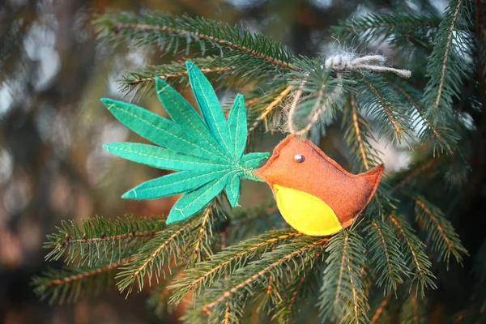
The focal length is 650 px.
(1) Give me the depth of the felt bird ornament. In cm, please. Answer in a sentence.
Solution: The depth is 48.9 centimeters.
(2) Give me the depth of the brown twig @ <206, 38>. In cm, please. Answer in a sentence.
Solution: The depth is 47.7 centimeters.
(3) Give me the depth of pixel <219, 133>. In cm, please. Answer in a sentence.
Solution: The depth is 48.4 centimeters.
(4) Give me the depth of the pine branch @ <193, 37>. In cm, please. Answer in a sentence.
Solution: The depth is 47.6 centimeters.
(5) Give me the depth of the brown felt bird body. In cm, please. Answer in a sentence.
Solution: The depth is 46.7 centimeters.
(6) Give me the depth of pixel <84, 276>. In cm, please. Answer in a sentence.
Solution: The depth is 59.4 centimeters.
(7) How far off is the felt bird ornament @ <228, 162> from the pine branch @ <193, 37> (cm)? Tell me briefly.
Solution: Estimated: 9.6 centimeters.
